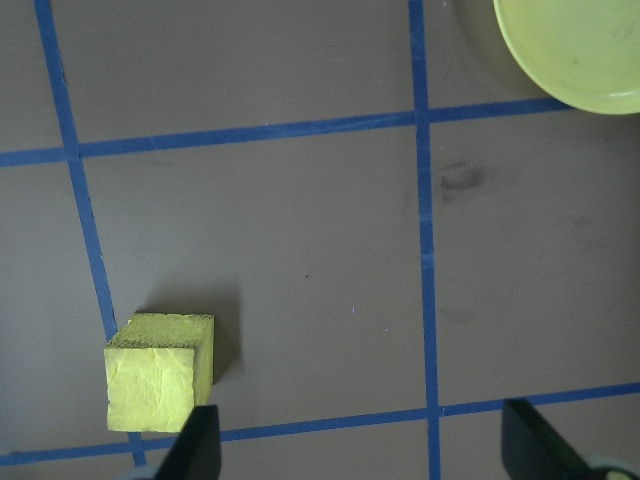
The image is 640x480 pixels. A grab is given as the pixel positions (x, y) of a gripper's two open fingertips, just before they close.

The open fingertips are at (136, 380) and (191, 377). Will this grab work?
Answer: No

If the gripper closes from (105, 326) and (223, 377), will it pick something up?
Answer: Yes

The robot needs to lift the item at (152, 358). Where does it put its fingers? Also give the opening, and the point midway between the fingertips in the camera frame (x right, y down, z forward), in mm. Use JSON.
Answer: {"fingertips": [[101, 364], [227, 374]], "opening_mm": 88, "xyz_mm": [-113, 92, 328]}

